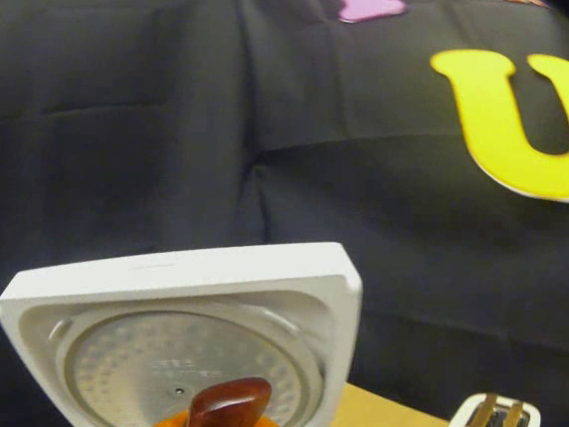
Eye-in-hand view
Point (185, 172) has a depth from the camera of 75.8 centimetres.
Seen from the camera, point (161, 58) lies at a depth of 74.9 centimetres.
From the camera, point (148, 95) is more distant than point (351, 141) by 11.6 centimetres.
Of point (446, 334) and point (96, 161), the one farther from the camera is point (96, 161).
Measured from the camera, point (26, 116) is 53.4 centimetres away.
